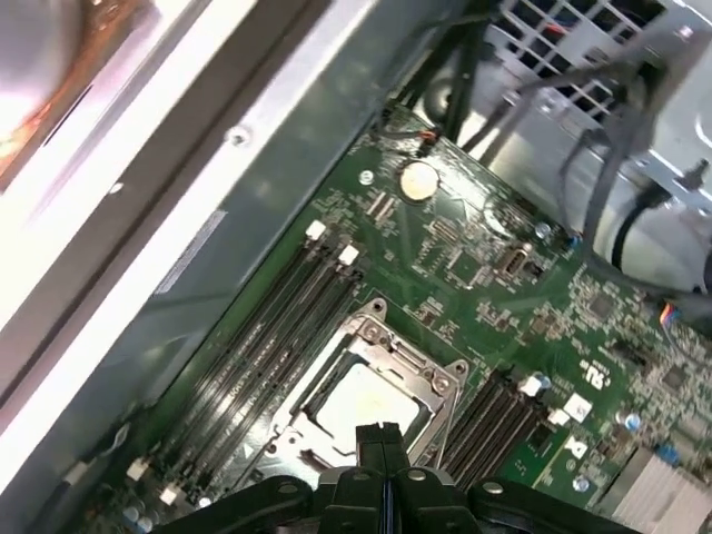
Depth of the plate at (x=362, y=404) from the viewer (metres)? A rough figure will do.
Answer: That's 0.23 metres.
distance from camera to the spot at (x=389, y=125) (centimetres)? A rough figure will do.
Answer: It's about 24 centimetres away.
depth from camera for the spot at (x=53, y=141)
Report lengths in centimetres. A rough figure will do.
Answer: Approximately 25 centimetres.
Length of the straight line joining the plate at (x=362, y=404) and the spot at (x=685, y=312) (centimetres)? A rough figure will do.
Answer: My estimate is 20 centimetres.
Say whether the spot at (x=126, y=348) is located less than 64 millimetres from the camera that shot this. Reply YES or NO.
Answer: NO
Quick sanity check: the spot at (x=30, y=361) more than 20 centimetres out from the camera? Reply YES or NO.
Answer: NO
